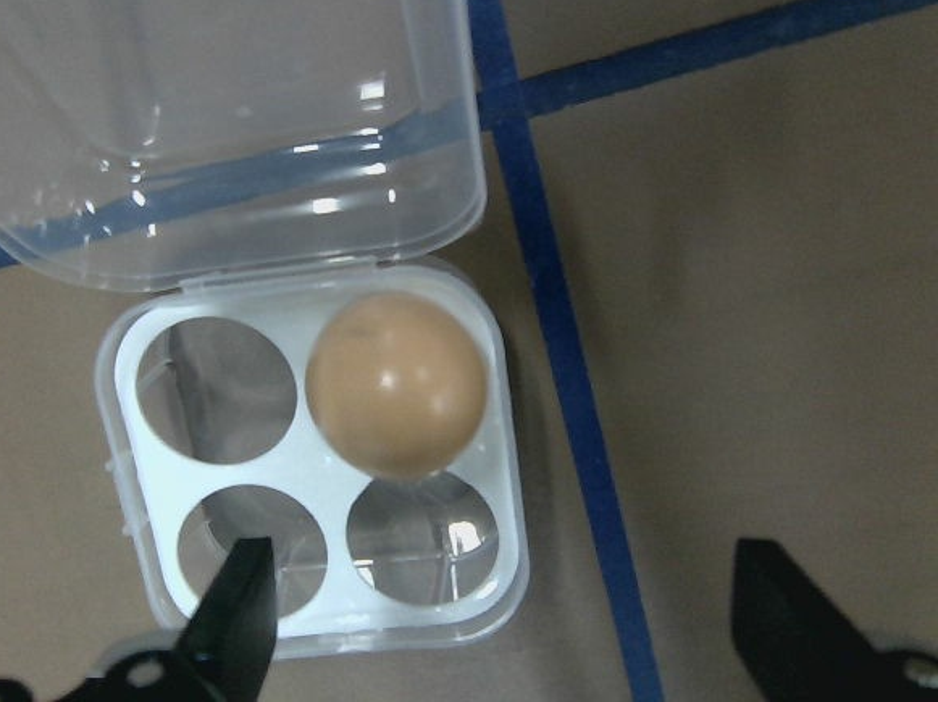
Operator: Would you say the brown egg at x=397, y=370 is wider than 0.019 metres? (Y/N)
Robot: Y.
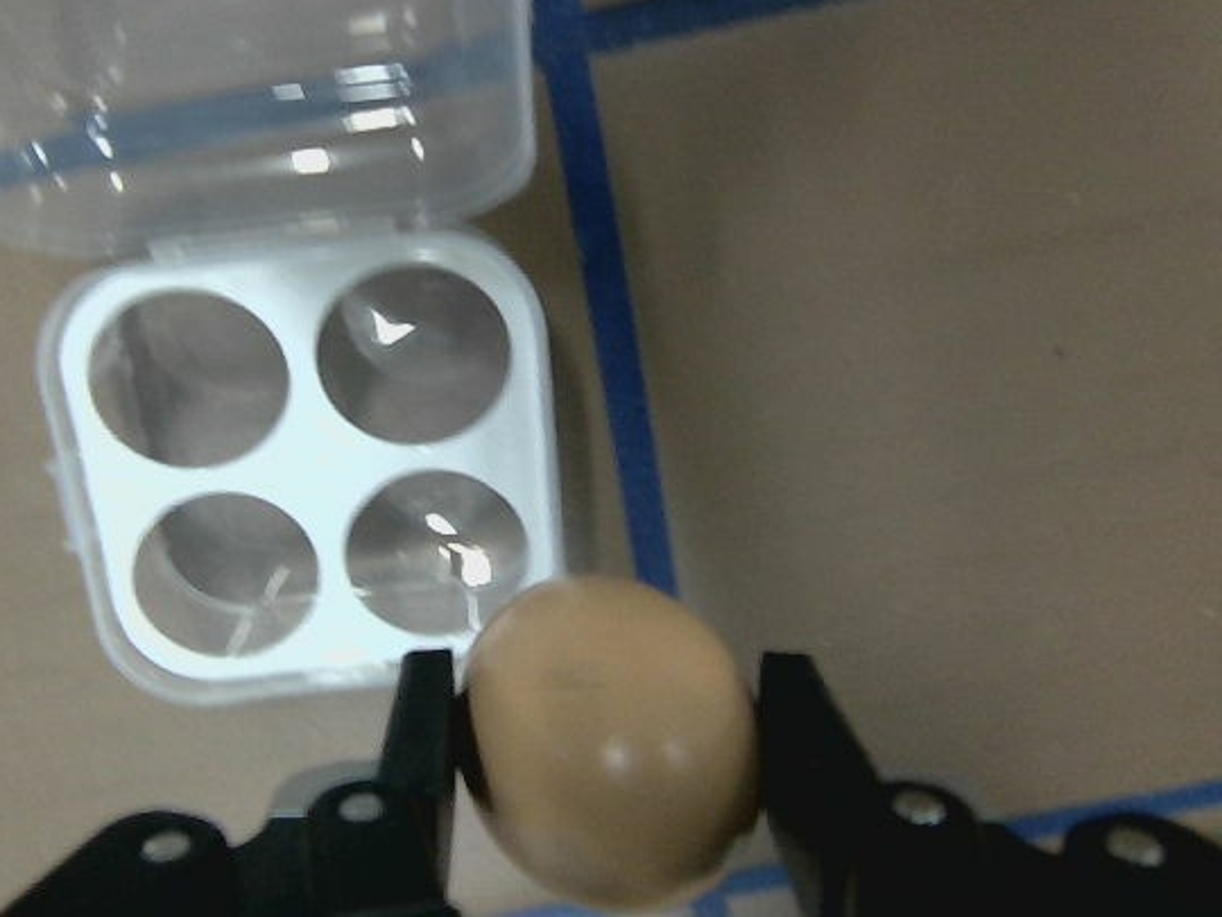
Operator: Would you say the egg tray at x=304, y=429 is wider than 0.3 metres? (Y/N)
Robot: N.
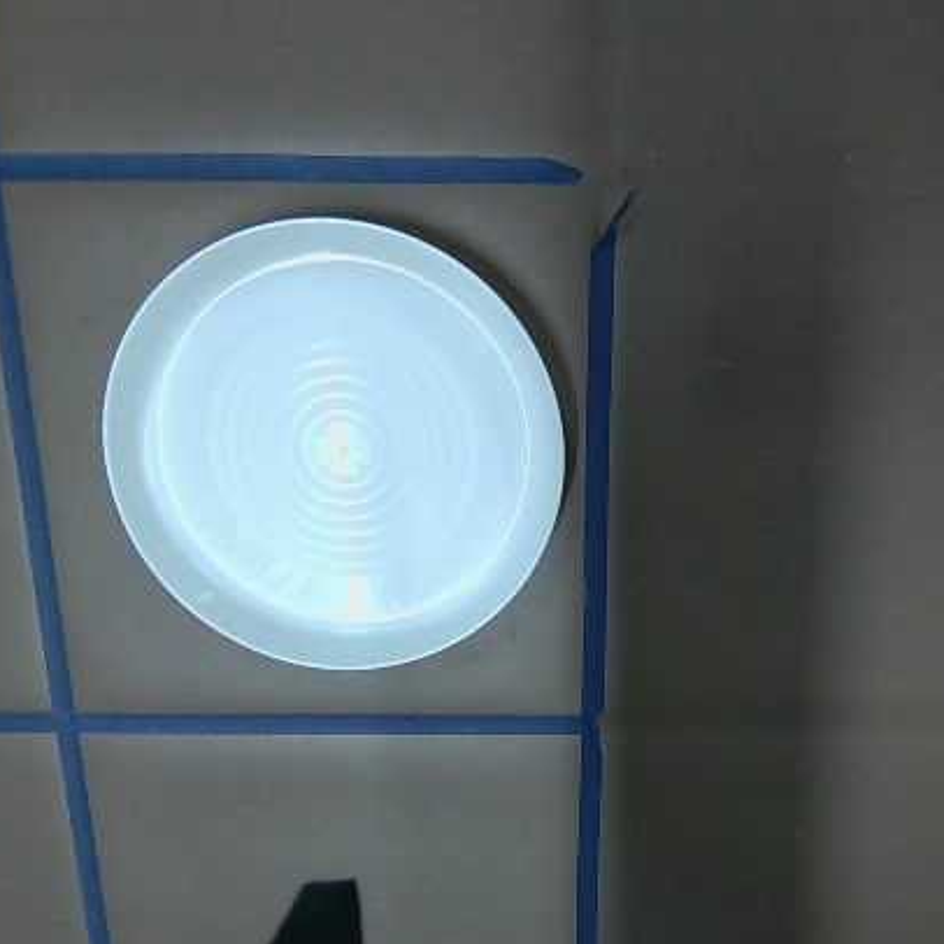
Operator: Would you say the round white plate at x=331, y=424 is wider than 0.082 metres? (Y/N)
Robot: Y.
